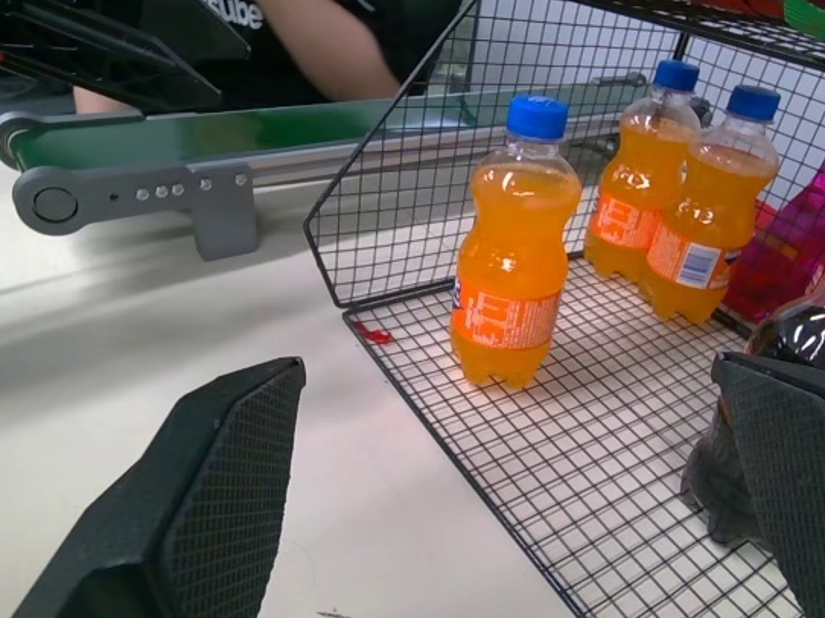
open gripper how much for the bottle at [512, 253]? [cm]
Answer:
5.2cm
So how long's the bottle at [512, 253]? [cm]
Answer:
16.1cm
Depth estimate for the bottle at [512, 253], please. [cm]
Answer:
31.3cm
